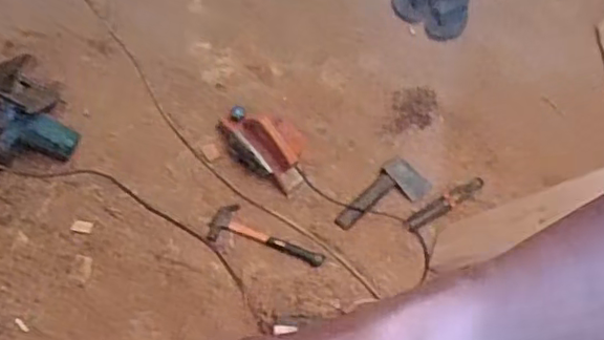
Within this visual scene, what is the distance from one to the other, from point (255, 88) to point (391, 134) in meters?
0.40

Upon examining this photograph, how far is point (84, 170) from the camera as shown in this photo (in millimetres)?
1569

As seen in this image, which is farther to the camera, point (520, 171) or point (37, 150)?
point (520, 171)

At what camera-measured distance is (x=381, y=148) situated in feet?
5.51

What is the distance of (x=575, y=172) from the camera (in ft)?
5.61

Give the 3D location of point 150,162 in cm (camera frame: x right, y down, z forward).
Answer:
(-38.0, -2.0, 160.9)

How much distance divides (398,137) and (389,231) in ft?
0.96

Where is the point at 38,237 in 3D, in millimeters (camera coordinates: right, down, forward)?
(-608, 156, 1481)

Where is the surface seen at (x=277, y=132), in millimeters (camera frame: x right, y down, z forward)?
(-60, -91, 1570)

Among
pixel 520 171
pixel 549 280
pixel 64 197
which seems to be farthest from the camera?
pixel 520 171

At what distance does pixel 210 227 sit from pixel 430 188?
54.3cm

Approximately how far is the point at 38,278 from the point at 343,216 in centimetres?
70.4

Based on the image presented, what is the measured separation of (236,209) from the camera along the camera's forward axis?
1.54 meters

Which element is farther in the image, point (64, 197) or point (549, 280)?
point (64, 197)

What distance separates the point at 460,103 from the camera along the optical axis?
1791 millimetres

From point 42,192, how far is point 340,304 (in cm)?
75.4

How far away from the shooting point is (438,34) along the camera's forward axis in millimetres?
1889

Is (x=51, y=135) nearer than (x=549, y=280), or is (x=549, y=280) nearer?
(x=549, y=280)

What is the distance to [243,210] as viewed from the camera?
5.043 ft

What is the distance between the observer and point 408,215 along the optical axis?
5.070ft

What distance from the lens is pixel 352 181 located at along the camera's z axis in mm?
1633

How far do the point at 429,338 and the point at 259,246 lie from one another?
3.820 ft

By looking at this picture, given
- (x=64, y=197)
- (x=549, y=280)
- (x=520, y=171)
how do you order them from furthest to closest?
(x=520, y=171)
(x=64, y=197)
(x=549, y=280)
